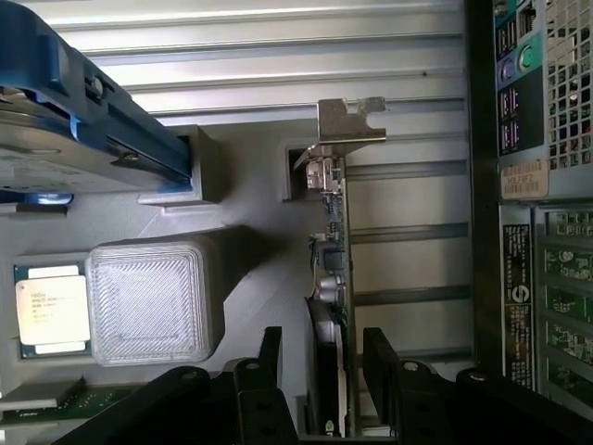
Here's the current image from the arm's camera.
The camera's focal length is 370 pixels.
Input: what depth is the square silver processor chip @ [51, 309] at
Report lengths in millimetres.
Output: Around 203 millimetres.
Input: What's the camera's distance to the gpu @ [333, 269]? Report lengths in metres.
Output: Around 0.149 metres.
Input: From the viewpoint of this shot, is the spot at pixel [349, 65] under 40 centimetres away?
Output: Yes.
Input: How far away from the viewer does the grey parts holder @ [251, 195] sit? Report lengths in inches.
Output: Around 8.7 inches.
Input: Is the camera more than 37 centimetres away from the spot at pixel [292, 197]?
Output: No.
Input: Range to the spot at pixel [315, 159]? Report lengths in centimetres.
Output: Around 14.6 centimetres.
